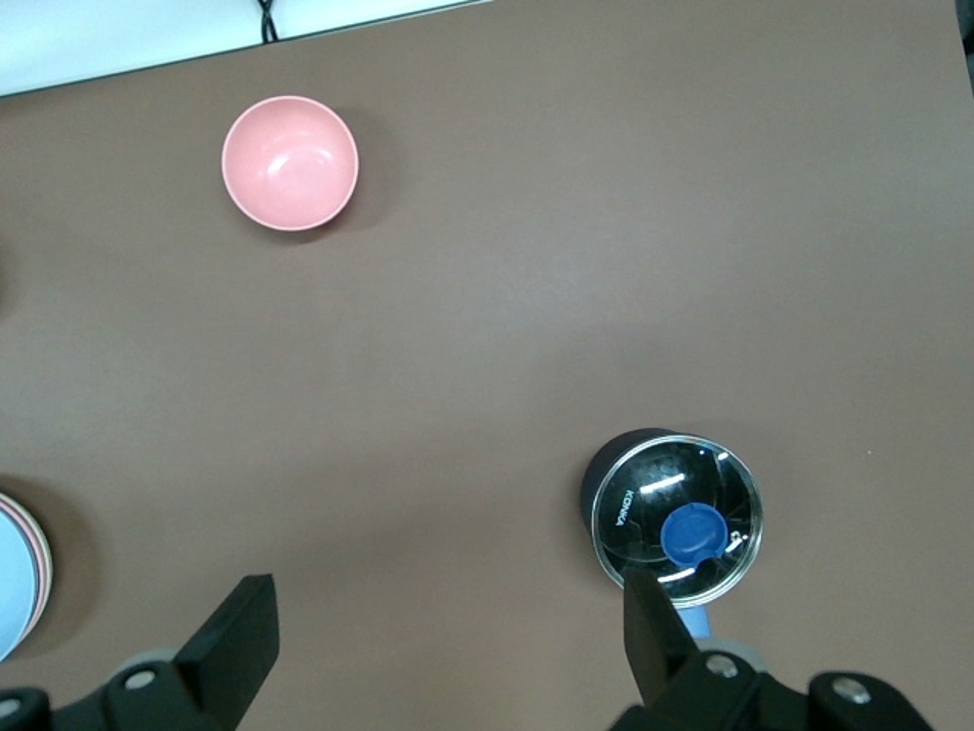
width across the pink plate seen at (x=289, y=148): 5.4 inches
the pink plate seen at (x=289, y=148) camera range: 24.8 inches
